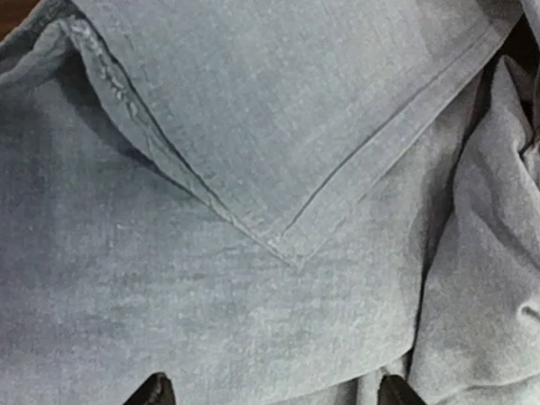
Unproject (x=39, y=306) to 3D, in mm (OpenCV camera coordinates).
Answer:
(-76, 35, 122)

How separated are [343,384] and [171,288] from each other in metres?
0.111

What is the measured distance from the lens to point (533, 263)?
0.448 ft

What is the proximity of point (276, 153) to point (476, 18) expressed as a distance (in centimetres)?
12.9

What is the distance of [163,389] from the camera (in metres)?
0.089

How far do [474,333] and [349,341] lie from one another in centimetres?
5.5

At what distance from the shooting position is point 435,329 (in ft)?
0.601

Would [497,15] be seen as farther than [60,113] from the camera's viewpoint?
Yes

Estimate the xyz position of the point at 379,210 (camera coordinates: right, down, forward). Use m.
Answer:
(0.048, 0.004, 0.181)

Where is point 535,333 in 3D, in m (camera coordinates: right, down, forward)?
(0.103, 0.052, 0.135)

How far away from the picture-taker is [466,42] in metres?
0.180

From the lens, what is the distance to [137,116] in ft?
0.393

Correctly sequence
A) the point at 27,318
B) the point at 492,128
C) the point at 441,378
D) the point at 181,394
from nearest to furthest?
the point at 27,318 < the point at 181,394 < the point at 492,128 < the point at 441,378

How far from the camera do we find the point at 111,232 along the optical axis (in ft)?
0.451

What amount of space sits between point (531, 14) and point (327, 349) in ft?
0.524

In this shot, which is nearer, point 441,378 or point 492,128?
point 492,128

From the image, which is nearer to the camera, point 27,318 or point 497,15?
point 27,318

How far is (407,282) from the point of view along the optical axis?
187 mm

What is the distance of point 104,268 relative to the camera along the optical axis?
0.134 meters

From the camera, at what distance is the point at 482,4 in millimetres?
180

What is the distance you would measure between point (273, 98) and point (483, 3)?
0.421ft

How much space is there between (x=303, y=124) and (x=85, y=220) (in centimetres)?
9.1

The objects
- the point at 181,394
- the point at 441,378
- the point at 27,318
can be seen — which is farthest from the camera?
the point at 441,378
